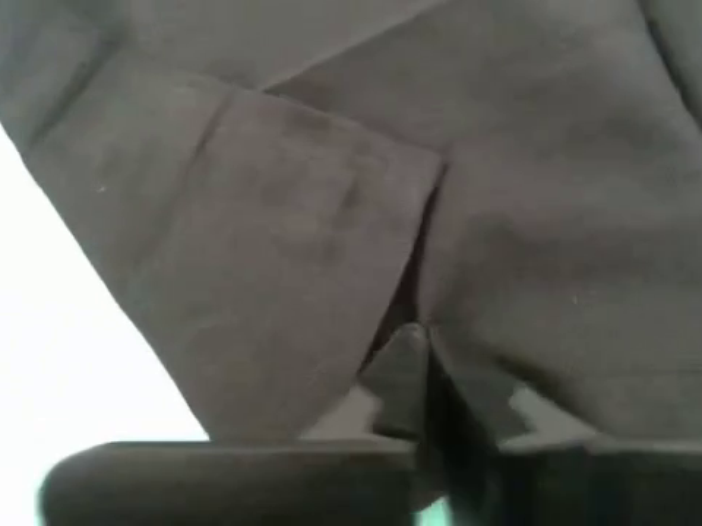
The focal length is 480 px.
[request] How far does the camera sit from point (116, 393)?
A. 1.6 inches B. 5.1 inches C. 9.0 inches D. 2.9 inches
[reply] B. 5.1 inches
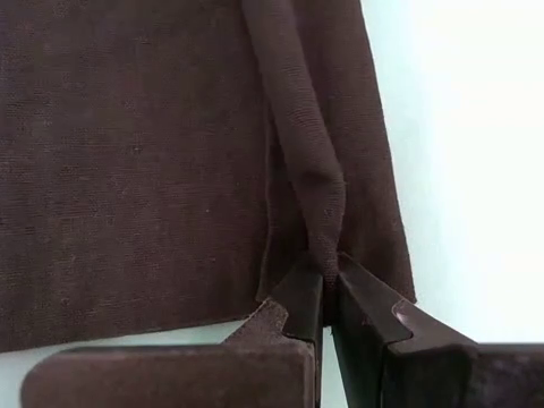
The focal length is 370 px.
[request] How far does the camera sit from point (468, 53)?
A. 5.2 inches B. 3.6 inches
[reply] A. 5.2 inches
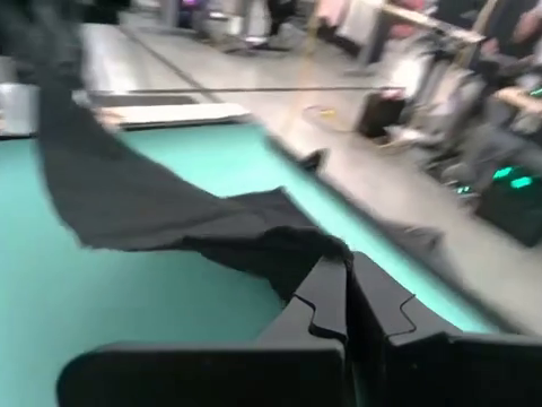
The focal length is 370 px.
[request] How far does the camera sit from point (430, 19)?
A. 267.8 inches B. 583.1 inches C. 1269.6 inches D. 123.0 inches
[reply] D. 123.0 inches
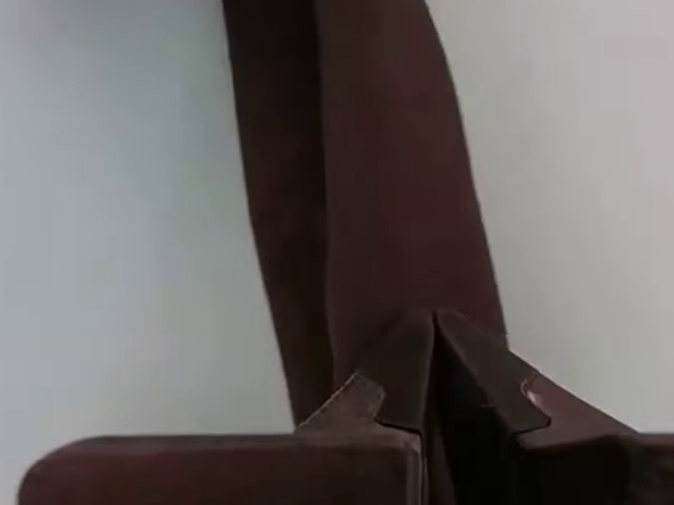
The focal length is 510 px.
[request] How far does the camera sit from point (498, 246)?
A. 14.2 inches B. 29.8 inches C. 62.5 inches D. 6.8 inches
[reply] D. 6.8 inches
